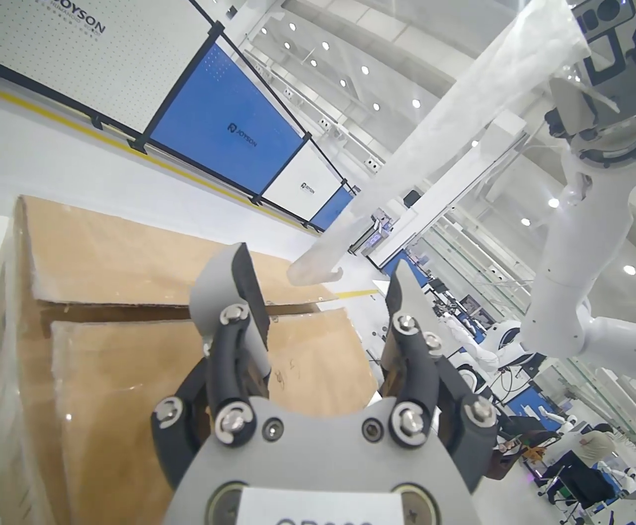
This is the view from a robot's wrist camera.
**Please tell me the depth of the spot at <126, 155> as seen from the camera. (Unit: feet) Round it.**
Roughly 6 feet

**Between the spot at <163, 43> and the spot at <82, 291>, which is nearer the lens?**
The spot at <82, 291>

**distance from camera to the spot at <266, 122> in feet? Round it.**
Roughly 8 feet

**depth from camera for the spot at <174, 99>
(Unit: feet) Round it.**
Roughly 6 feet

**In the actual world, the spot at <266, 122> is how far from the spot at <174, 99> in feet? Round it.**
Roughly 3 feet

